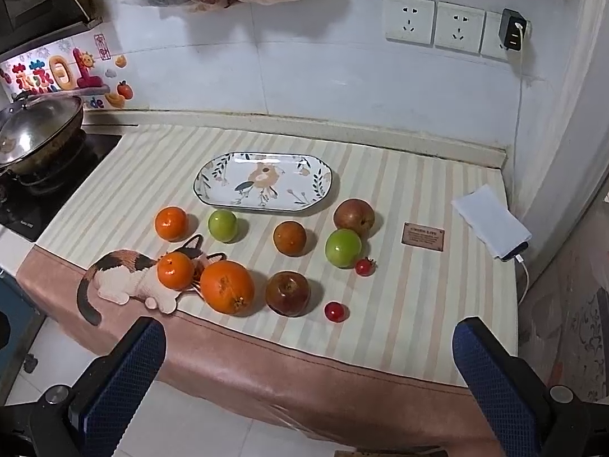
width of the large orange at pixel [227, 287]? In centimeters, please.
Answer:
8.5 cm or so.
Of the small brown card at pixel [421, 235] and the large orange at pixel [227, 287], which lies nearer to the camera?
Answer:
The closer one is the large orange.
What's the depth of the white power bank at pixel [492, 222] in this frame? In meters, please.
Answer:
Roughly 0.572 m from the viewpoint.
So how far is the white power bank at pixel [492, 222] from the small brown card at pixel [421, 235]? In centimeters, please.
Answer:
About 14.1 cm apart.
